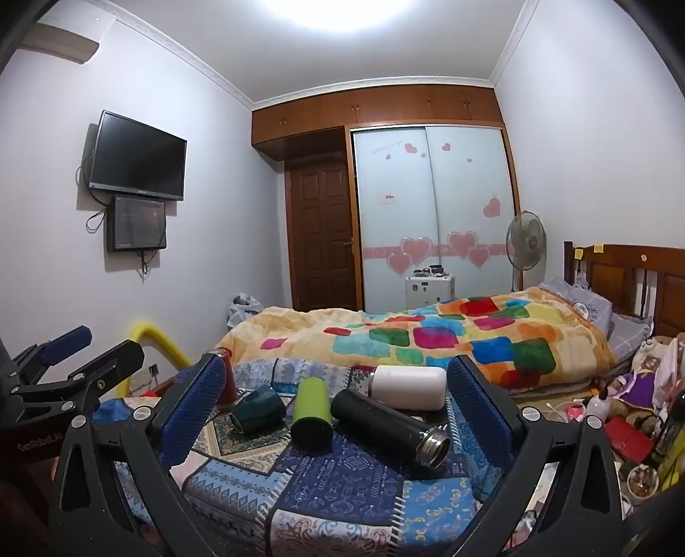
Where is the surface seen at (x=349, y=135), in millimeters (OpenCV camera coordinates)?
(135, -1400, 2212)

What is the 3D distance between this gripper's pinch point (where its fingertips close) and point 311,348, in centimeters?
70.4

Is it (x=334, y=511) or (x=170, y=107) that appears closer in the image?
(x=334, y=511)

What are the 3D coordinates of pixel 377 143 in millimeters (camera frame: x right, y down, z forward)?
(396, -1311, 2201)

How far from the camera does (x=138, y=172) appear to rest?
107.9 centimetres

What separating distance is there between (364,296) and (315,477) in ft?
7.056

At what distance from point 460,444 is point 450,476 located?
0.074m

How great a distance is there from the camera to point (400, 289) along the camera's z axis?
2.326 m

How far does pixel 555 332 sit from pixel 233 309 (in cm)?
208.6

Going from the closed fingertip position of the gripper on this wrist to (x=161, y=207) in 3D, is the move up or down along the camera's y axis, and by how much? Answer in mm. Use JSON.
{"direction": "up", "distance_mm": 493}

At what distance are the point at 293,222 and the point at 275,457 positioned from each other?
3.000m

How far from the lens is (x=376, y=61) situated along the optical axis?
1711mm

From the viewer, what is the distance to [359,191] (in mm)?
2313

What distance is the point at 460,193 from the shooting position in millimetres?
2072

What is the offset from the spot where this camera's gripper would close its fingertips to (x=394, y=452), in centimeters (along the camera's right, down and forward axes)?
(8.1, 19.7, 17.9)

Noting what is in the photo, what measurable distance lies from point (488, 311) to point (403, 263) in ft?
4.203

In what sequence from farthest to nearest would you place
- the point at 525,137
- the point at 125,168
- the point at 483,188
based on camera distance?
1. the point at 483,188
2. the point at 525,137
3. the point at 125,168

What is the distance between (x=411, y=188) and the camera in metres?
2.189

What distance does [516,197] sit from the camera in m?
1.911

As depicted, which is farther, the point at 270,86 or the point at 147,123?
the point at 270,86

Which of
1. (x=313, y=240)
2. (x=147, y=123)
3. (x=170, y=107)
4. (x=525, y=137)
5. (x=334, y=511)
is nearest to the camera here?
(x=334, y=511)

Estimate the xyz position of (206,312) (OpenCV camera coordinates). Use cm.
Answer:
(-96.4, 21.2, 181.6)

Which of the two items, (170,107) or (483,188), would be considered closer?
(170,107)

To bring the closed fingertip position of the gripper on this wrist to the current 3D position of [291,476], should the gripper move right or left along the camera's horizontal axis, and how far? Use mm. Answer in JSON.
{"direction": "left", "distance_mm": 62}

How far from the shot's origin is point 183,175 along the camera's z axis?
1.446m

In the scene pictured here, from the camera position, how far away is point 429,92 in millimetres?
1957

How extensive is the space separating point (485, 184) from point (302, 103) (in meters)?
1.959
